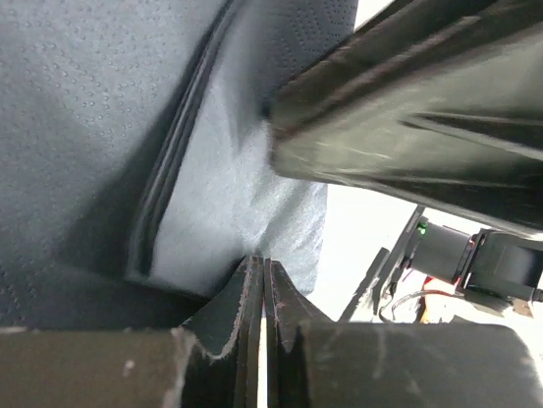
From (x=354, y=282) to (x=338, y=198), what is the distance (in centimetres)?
14.2

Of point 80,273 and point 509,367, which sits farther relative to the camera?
point 80,273

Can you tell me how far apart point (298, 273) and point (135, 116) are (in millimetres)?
129

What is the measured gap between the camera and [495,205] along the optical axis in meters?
0.11

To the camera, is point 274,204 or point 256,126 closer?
point 256,126

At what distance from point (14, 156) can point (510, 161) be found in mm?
119

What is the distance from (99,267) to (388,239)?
343 millimetres

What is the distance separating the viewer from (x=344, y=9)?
0.14 m

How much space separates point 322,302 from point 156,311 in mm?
173

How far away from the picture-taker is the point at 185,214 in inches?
4.27

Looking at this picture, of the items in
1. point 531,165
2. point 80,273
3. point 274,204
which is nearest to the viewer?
point 80,273

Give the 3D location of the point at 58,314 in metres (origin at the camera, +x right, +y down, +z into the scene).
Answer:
(-0.048, 0.025, 0.086)

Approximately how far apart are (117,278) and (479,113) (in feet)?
0.33

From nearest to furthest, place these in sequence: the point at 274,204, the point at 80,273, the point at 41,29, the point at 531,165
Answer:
the point at 41,29
the point at 80,273
the point at 531,165
the point at 274,204

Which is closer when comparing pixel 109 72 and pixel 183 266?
pixel 109 72

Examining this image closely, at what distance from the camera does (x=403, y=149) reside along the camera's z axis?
105 millimetres

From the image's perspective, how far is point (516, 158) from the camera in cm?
10.6

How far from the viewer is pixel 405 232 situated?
0.45m

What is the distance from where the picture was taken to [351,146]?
0.10m

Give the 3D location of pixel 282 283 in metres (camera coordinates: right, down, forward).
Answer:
(0.003, 0.023, 0.111)

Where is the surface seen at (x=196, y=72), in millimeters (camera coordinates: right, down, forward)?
(-18, -32, 96)

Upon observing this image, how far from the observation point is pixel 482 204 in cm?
10.9

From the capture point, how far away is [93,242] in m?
0.09
